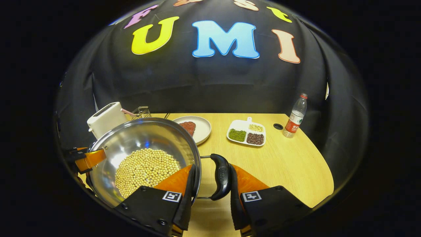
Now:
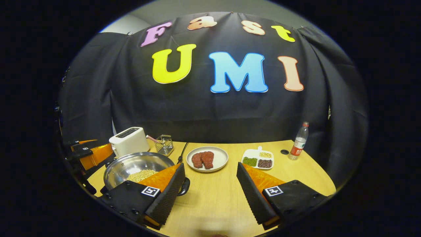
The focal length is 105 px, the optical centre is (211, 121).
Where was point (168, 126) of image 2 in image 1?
[148, 98]
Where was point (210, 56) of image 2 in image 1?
[194, 24]
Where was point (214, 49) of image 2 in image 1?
[199, 19]
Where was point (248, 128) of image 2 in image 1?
[236, 97]
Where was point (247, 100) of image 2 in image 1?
[235, 66]
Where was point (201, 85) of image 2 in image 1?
[182, 51]
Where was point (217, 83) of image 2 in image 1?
[200, 48]
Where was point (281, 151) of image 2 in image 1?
[274, 125]
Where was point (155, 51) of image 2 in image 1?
[136, 28]
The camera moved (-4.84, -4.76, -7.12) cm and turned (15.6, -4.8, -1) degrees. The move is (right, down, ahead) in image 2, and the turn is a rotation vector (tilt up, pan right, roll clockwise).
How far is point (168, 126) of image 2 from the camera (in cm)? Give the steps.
In image 1: (148, 98)
Lens distortion: too large to triangulate
Depth ≈ 71.5 cm
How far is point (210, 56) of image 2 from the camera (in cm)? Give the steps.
In image 1: (194, 24)
Lens distortion: too large to triangulate
Depth ≈ 54.8 cm
